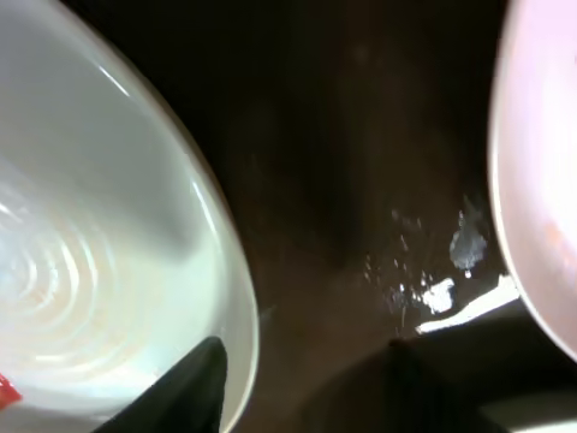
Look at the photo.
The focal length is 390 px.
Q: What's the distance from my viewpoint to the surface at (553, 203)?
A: 9cm.
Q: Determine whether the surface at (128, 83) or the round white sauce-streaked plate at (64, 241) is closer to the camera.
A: The surface at (128, 83).
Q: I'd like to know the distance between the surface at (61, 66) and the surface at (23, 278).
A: 7cm.
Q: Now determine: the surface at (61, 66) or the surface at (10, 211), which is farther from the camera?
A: The surface at (10, 211).
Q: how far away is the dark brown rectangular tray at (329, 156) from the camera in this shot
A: 10cm.
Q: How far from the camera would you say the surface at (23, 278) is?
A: 13cm.
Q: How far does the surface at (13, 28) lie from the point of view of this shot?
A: 9cm.
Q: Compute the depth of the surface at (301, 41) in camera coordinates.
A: 9cm.
